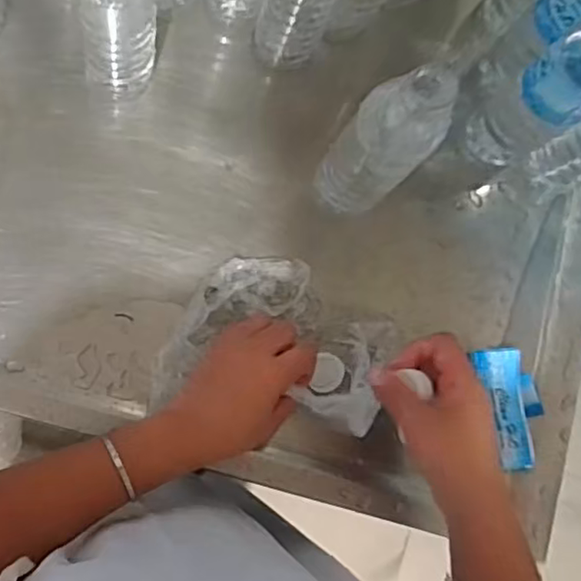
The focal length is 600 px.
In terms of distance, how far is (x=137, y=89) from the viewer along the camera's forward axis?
54.0 cm

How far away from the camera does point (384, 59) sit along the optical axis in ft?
2.145

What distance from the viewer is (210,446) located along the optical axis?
1.313 feet

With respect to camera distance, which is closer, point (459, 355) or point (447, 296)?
point (459, 355)

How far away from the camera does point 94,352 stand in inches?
18.74

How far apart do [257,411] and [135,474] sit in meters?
0.095

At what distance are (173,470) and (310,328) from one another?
0.602 feet

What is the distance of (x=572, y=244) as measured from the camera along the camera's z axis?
599 mm

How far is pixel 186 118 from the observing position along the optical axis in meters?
0.685

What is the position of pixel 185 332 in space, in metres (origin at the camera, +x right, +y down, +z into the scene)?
(-0.088, 0.035, 0.485)

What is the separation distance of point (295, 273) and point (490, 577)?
263 mm

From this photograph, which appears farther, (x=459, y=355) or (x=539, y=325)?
(x=539, y=325)

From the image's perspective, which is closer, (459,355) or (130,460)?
(130,460)

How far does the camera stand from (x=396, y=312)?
547 millimetres

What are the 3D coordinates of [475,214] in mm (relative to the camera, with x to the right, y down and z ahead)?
(150, -60, 578)

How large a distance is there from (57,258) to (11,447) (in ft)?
0.855

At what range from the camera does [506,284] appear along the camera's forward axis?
1.870 ft

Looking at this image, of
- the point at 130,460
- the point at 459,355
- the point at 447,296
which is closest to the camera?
the point at 130,460

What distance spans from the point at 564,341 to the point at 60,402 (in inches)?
16.78

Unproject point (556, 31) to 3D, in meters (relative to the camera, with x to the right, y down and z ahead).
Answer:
(0.181, -0.181, 0.514)

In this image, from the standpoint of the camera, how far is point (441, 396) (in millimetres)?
433

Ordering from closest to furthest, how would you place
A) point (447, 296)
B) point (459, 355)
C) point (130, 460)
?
point (130, 460), point (459, 355), point (447, 296)

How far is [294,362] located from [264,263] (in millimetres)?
109
